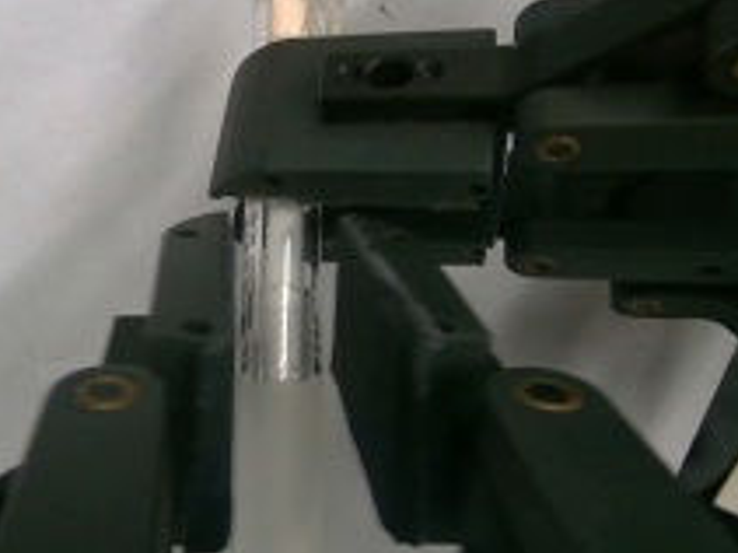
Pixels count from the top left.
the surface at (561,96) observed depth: 10 cm
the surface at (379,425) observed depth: 9 cm
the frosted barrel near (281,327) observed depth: 10 cm
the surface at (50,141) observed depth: 14 cm
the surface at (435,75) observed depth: 9 cm
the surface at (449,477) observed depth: 8 cm
